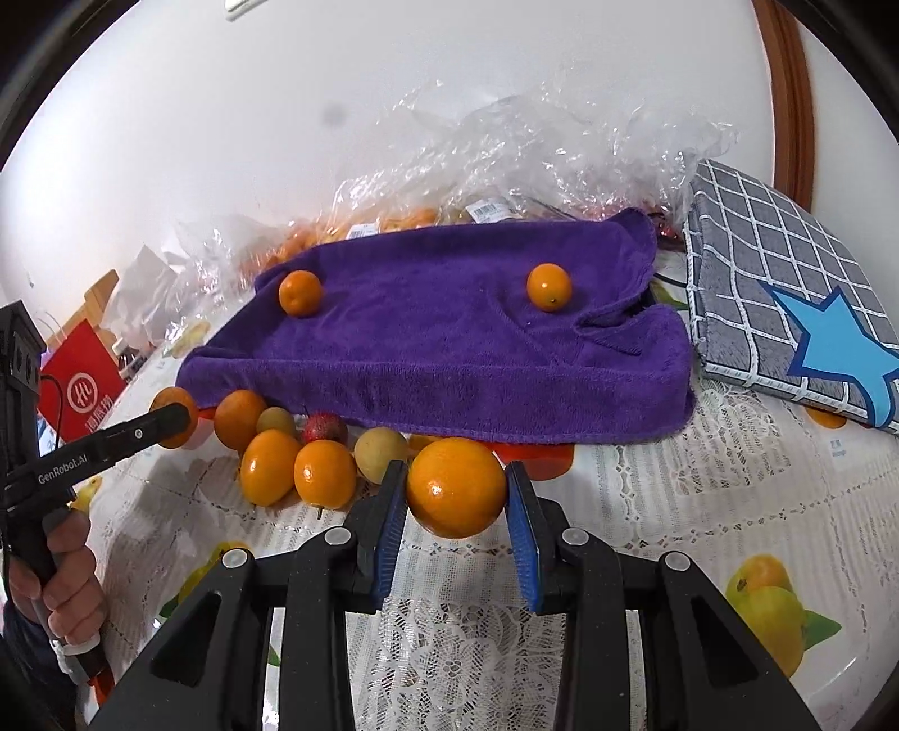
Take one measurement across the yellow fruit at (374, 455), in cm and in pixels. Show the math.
Actual span ≈ 2.5 cm
Edge pixels: (359, 470), (398, 432)
Span in pixels = sqrt((398 - 359)^2 + (470 - 432)^2) = 54 px
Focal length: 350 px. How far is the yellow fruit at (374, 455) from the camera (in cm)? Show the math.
Depth = focal length * actual span / span in pixels = 350 * 2.5 / 54 = 16.2 cm
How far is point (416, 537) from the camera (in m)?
0.138
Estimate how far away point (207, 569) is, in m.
0.130
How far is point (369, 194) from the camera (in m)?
0.396
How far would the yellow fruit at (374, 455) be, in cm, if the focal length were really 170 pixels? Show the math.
Depth = focal length * actual span / span in pixels = 170 * 2.5 / 54 = 7.9 cm
